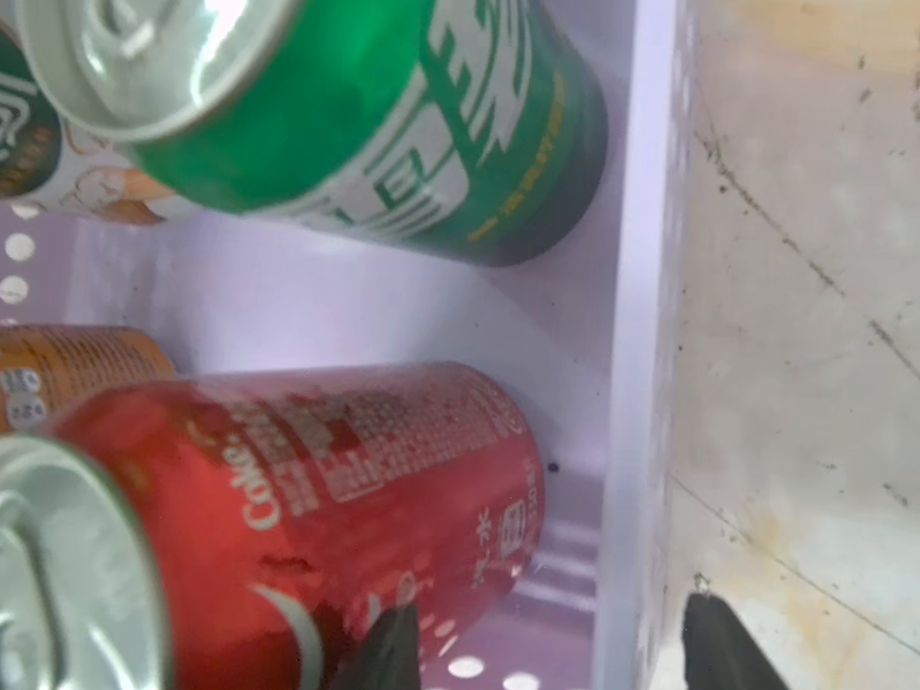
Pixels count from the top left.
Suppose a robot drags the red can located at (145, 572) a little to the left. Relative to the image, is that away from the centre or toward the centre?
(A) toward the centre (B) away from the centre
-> (B)
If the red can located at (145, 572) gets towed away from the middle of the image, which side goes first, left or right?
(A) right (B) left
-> (B)
